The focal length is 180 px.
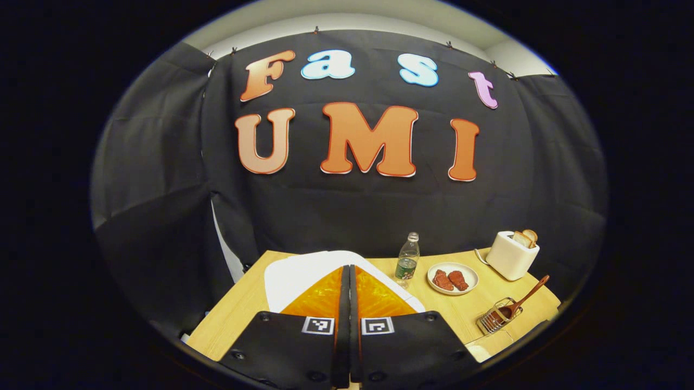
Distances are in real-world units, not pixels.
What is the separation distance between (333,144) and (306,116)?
17.5 centimetres

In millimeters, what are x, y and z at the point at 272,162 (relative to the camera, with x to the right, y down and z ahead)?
(-323, -170, 680)

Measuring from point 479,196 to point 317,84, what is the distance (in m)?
0.89

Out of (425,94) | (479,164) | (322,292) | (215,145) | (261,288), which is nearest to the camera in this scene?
(322,292)

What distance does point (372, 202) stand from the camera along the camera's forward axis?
2.212 ft

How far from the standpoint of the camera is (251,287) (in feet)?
1.48

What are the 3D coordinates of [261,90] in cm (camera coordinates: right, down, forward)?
(-40.2, -56.1, 58.4)

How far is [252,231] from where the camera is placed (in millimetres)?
883

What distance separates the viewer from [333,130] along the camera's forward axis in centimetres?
60.4

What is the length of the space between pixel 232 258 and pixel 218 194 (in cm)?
46.1

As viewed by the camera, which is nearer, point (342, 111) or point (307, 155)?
point (342, 111)

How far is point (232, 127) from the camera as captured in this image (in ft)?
2.20

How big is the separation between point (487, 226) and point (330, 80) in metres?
1.05

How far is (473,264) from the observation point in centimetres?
53.5

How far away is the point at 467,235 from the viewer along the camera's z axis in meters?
0.67

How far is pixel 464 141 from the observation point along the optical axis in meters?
0.57

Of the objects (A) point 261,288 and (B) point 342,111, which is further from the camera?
(B) point 342,111
